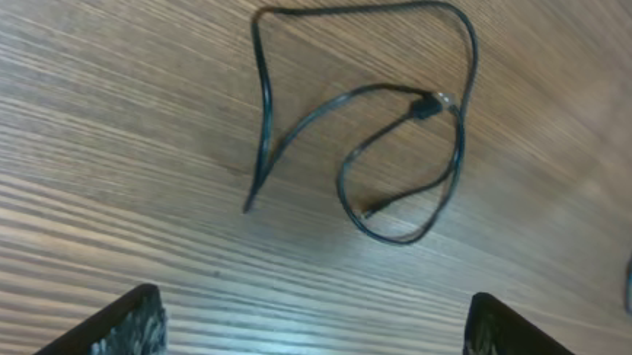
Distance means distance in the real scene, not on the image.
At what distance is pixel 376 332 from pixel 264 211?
0.142 meters

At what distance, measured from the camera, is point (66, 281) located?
0.239 metres

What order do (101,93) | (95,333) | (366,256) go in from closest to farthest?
(95,333) → (101,93) → (366,256)

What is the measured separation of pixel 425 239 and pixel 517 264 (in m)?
0.118

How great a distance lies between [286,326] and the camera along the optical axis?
0.314 metres

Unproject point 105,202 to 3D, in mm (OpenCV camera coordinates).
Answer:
(-104, 12, 236)

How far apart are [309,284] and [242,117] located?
0.122 metres

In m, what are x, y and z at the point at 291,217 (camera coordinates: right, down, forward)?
(-0.015, 0.024, 0.291)

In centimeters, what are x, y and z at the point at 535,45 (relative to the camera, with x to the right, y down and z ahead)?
(16.5, -9.9, 34.7)

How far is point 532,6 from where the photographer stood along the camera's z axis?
33.4 cm

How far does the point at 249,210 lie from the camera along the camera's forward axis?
27.6 centimetres

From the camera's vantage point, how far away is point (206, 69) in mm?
239

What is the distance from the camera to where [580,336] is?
1.670 feet

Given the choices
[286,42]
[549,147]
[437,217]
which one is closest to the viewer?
[286,42]

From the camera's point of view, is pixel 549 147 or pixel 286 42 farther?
pixel 549 147

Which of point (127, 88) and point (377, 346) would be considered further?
point (377, 346)

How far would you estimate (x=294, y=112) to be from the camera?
27.0 centimetres

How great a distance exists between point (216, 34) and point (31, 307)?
0.534 ft

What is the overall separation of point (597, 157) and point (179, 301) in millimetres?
382

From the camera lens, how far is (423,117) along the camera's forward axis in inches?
12.44

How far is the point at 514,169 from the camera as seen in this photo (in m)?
0.377

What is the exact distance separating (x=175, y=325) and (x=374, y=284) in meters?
0.138

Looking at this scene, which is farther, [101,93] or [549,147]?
[549,147]
